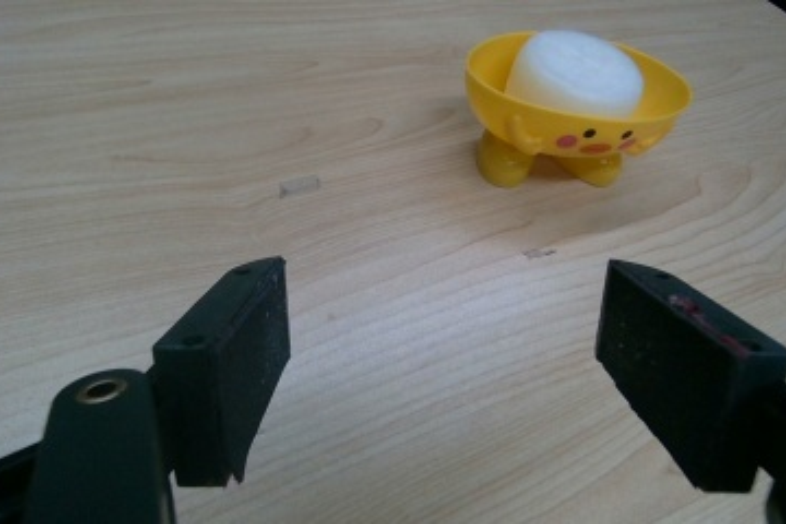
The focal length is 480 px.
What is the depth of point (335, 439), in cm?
17.1
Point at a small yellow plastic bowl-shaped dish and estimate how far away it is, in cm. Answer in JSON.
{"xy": [531, 129], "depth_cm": 22.6}
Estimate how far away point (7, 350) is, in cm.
16.8
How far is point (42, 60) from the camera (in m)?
0.258
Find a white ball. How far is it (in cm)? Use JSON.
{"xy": [575, 75], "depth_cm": 22.5}
